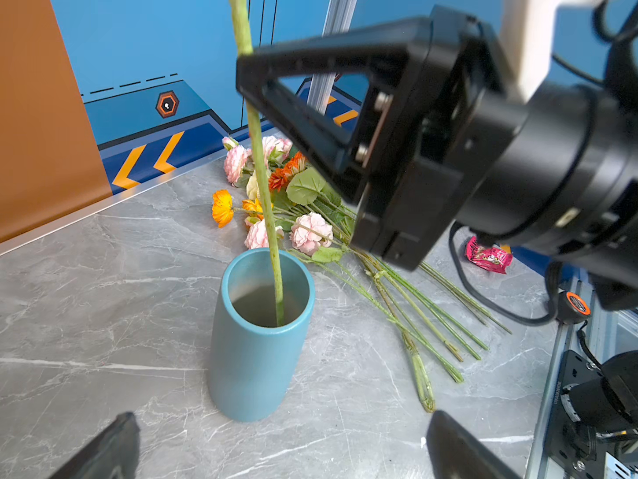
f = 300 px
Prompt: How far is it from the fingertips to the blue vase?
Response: 122mm

